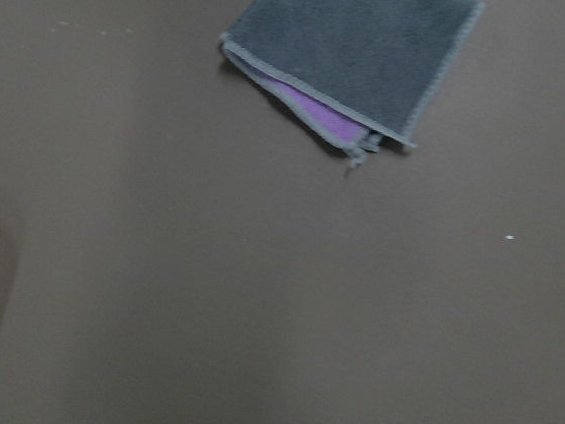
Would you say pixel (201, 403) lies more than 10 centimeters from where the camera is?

Yes

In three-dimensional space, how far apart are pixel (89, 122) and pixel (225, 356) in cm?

17.0 centimeters

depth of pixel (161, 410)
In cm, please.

28.0 centimeters

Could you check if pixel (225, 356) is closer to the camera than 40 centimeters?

Yes

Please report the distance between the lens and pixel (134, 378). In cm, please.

28.3 centimeters

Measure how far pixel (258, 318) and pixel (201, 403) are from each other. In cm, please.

5.9 centimeters

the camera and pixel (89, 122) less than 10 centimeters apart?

No

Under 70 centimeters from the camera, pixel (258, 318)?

Yes

